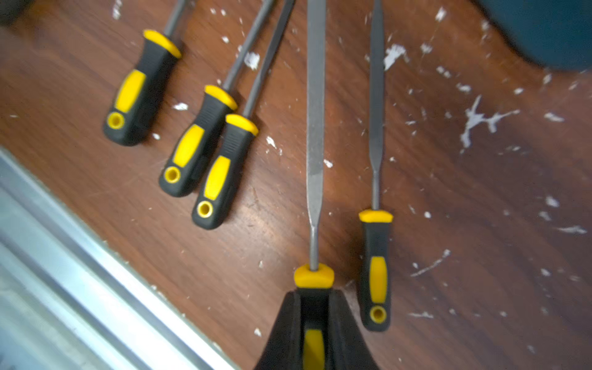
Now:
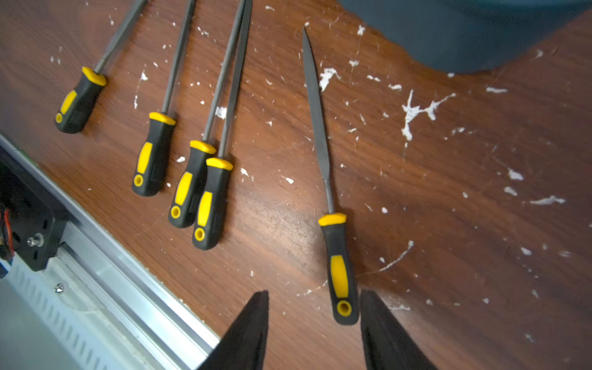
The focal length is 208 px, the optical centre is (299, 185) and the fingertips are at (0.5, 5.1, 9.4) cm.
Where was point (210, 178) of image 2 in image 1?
[228, 140]
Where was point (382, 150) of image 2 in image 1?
[437, 152]
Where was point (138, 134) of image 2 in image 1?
[115, 56]
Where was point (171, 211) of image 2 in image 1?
[165, 173]
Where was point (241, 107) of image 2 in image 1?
[280, 60]
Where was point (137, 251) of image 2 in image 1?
[90, 216]
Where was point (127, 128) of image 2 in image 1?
[96, 42]
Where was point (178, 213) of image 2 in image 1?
[175, 177]
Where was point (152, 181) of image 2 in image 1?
[137, 127]
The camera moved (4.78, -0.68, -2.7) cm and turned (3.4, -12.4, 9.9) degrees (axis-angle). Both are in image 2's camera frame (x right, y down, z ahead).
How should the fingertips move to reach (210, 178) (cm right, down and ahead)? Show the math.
Same point in image 1: (228, 140)
Lens distortion: small
Without the rotation = (228, 140) rotated by (-3.4, 12.4, -9.9) degrees = (271, 163)
Parallax in x = 271 - 210 = 61 px
Pixels from centre = 271 - 299 = -28 px
Depth = (focal length * move right - pixels from centre * move ahead) / parallax = (208 * 4.78 - (-28) * (-2.7)) / 61 = (994.24 - 75.6) / 61 = 918.64 / 61 = 15.1 cm
Right of the camera = (x - centre x) * depth / focal length = (210 - 299) * 15.1 / 208 = -6.5 cm
Down from the camera = (y - centre y) * depth / focal length = (178 - 185) * 15.1 / 208 = -0.5 cm
From the fingertips = (right, down, depth) - fingertips = (-6.5, -0.5, 15.1) - (0.5, 5.1, 9.4) = (-7.0, -5.6, 5.7) cm
Between the fingers? no
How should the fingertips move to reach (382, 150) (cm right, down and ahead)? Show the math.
Same point in image 1: (437, 152)
Lens distortion: small
Without the rotation = (437, 152) rotated by (-3.4, 12.4, -9.9) degrees = (503, 128)
Parallax in x = 503 - 382 = 121 px
Pixels from centre = 503 - 299 = 204 px
Depth = (focal length * move right - pixels from centre * move ahead) / parallax = (208 * 4.78 - 204 * (-2.7)) / 121 = (994.24 - (-550.8)) / 121 = 1545.04 / 121 = 12.8 cm
Right of the camera = (x - centre x) * depth / focal length = (382 - 299) * 12.8 / 208 = 5.1 cm
Down from the camera = (y - centre y) * depth / focal length = (150 - 185) * 12.8 / 208 = -2.2 cm
From the fingertips = (right, down, depth) - fingertips = (5.1, -2.2, 12.8) - (0.5, 5.1, 9.4) = (4.6, -7.3, 3.4) cm
Between the fingers? no
